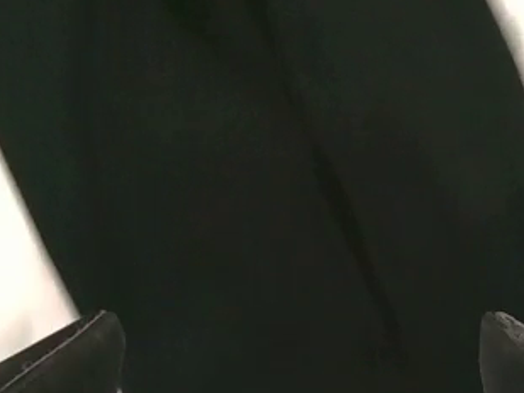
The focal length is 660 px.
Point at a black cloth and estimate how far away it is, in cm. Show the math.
Position in the image: (224, 33)
Edges: (59, 268), (509, 54)
Apparent size = sqrt((509 - 59)^2 + (268 - 54)^2) = 498 px
Physical size: about 23.4 cm
Distance = focal length * physical size / apparent size = 660 * 23.4 / 498 = 31.0 cm
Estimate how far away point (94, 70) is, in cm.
27.7
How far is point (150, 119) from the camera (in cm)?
28.3
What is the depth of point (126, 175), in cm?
27.9
